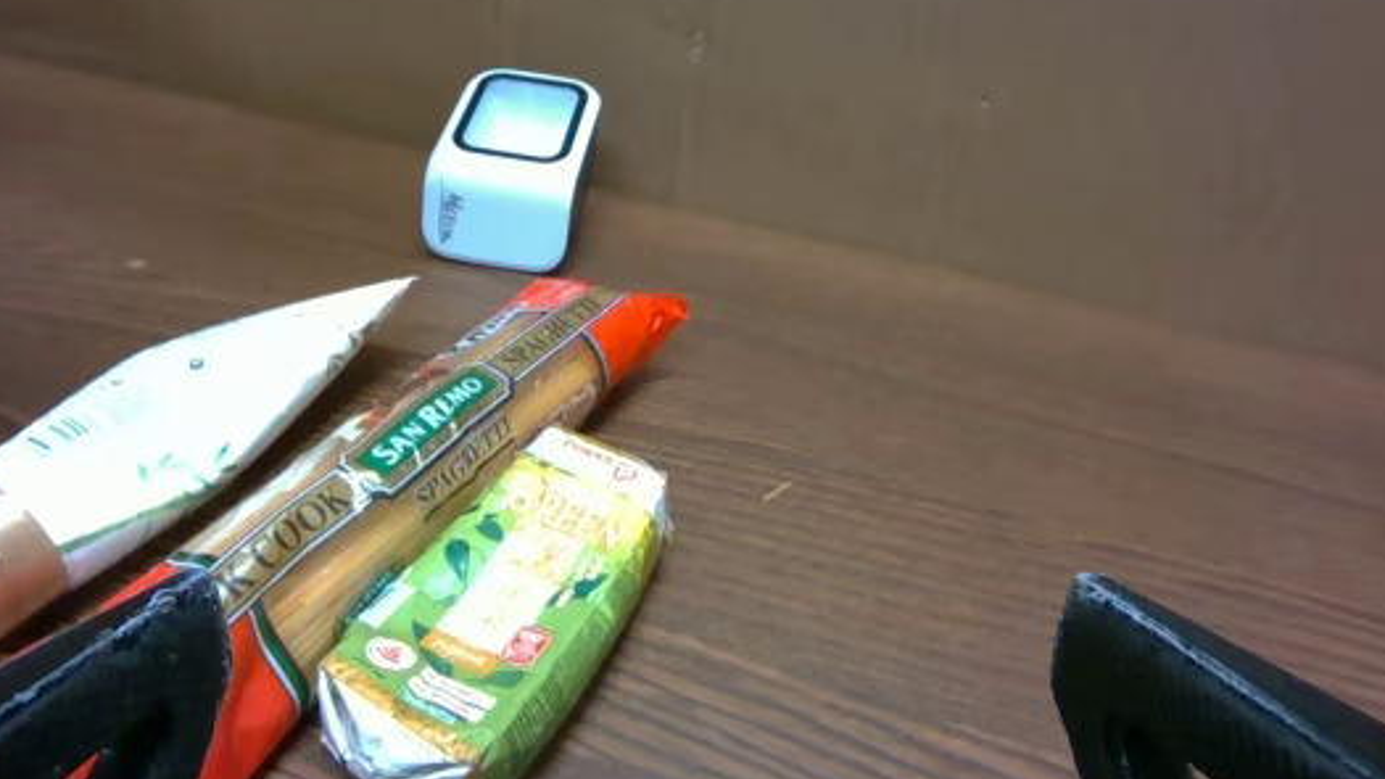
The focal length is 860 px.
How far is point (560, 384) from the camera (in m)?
0.36
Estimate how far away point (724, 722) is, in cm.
27.3
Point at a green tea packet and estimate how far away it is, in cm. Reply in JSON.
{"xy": [465, 661], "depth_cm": 24.7}
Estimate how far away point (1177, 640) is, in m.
0.07
